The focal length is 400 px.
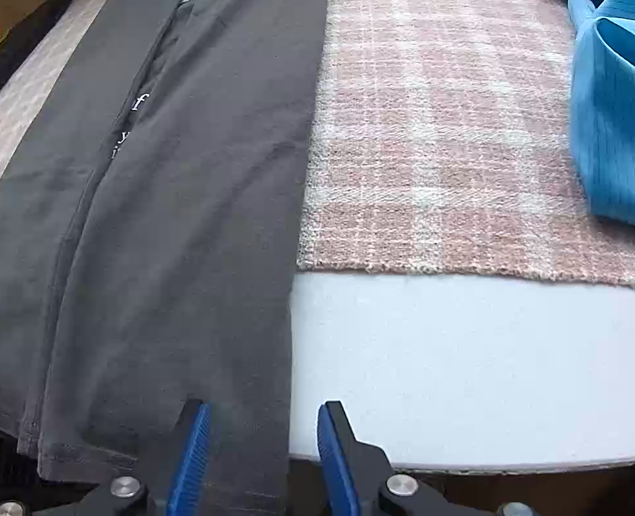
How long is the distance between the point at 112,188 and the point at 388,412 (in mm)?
160

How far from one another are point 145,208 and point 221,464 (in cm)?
11.9

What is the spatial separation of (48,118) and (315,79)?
213 mm

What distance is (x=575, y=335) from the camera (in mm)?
128

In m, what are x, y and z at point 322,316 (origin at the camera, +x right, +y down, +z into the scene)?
(0.002, 0.022, 0.150)

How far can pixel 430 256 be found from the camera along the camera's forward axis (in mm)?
152

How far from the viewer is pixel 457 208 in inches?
6.27

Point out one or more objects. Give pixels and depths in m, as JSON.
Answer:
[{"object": "bare white table", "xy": [520, 368], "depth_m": 0.128}]

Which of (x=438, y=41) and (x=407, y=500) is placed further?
(x=438, y=41)

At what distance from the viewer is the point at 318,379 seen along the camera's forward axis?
0.140 metres

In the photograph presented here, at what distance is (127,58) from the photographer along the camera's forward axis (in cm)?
25.2

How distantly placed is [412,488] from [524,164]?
0.493 ft

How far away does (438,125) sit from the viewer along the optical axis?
0.181 metres

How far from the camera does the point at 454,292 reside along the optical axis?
0.145 metres

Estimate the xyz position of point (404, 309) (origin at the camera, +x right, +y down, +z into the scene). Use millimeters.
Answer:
(33, 19, 145)

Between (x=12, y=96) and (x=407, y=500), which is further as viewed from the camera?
(x=12, y=96)

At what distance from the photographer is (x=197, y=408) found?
101mm

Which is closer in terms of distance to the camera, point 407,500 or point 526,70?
point 407,500
